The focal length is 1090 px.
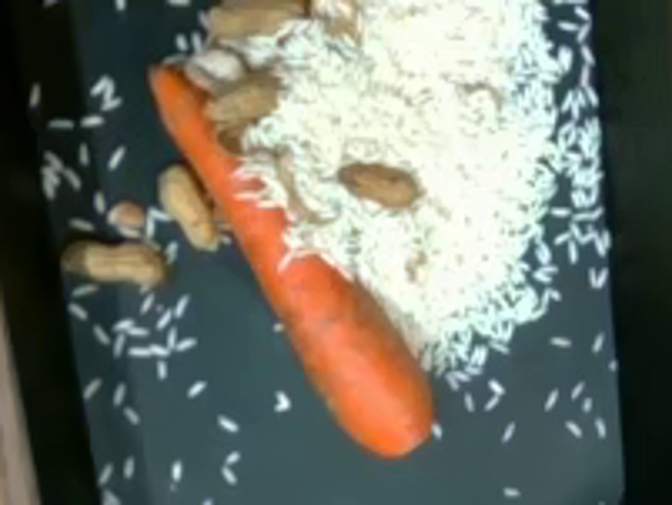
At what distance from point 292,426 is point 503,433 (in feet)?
0.218

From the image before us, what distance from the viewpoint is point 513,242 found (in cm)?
32.9

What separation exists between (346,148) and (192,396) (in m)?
0.088

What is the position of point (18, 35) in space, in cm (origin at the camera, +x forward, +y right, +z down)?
(31.3, -8.7, -5.9)

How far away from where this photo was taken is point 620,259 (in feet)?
1.102

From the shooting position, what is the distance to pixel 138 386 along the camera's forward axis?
326 mm

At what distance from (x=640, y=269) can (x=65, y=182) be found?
17.5cm

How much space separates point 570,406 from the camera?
1.115 ft

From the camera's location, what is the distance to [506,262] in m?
0.330

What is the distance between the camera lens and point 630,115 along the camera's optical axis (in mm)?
331

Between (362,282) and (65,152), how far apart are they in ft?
0.301

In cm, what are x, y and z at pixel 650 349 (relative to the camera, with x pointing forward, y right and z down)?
(33.9, 10.1, 3.1)

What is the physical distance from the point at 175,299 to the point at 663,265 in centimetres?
15.1

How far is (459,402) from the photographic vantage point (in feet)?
1.101

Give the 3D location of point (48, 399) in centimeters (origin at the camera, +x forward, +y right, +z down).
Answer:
(32.1, -8.3, 4.3)

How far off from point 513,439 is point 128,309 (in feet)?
0.410

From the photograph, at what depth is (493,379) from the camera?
13.21 inches

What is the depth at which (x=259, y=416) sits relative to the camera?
33.0 centimetres
